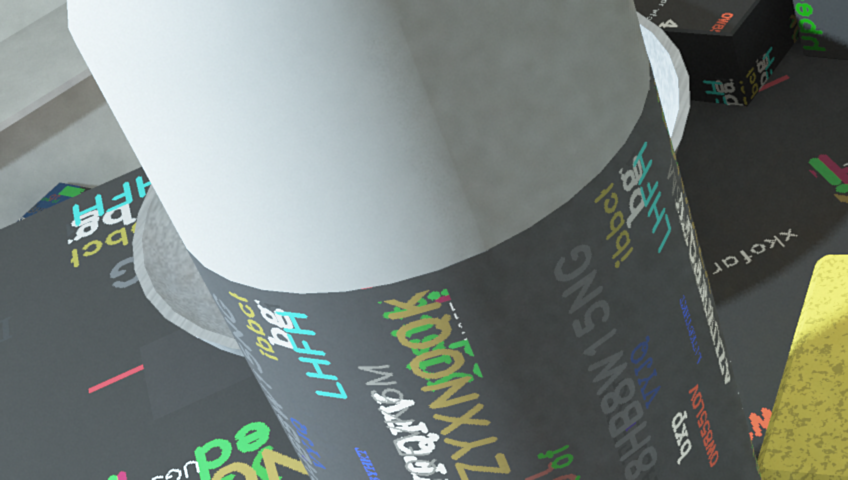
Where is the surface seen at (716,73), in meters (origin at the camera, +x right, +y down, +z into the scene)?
(0.091, -0.052, 0.453)

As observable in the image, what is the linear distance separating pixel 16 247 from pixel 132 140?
1.155 feet

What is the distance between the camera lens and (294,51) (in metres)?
0.17

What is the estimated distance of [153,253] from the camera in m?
0.42

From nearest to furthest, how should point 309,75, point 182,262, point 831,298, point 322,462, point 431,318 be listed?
point 309,75
point 431,318
point 322,462
point 831,298
point 182,262

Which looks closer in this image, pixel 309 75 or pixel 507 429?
pixel 309 75

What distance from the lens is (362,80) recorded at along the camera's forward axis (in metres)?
0.17

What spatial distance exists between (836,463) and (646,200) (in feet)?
0.40

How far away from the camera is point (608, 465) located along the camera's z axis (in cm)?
21.8

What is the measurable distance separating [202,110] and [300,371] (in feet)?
0.15

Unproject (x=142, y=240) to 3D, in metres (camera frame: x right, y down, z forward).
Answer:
(-0.083, 0.000, 0.425)

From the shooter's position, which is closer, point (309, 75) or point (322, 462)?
point (309, 75)

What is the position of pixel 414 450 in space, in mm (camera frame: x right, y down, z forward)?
(-1, 31, 211)

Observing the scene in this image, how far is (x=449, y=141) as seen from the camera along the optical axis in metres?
0.18

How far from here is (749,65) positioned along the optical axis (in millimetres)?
451

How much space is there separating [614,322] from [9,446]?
0.936 ft

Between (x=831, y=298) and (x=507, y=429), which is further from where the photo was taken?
(x=831, y=298)

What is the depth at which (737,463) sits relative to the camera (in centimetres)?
24.5

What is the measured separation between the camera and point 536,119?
18.4 cm

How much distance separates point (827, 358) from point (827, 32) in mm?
161

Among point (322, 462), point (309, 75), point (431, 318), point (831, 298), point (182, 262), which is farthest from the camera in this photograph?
point (182, 262)

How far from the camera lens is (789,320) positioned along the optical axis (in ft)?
1.24

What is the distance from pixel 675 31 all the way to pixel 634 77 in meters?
0.26
